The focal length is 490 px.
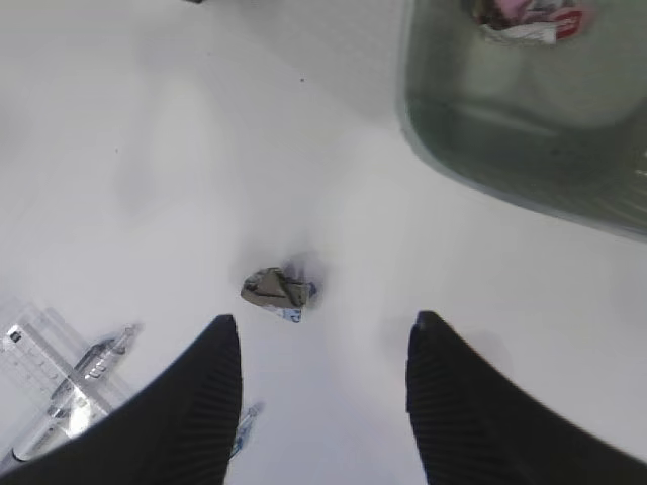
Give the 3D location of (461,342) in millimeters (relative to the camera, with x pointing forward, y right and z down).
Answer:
(101, 28, 24)

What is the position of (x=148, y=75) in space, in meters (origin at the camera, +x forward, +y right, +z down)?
(0.269, -0.096, -0.080)

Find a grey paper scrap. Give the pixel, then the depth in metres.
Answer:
[275,289], 0.253 metres

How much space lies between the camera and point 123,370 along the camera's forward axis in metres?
0.280

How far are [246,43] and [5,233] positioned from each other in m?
0.170

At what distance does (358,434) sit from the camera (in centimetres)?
27.8

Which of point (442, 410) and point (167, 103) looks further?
point (167, 103)

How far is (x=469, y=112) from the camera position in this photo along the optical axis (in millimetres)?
263

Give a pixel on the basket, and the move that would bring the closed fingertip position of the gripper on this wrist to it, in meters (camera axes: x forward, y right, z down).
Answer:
(526,132), offset (0.141, 0.107, -0.073)

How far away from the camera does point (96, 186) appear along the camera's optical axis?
0.274m

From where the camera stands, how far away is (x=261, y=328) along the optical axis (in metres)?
0.276

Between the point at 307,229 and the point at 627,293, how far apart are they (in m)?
0.174

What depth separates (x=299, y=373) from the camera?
0.908 feet

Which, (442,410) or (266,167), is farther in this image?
(266,167)

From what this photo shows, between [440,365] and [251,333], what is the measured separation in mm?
198

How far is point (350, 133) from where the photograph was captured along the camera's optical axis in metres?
0.267

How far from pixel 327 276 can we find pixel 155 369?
0.110 meters

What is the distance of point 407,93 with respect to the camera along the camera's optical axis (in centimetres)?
25.9
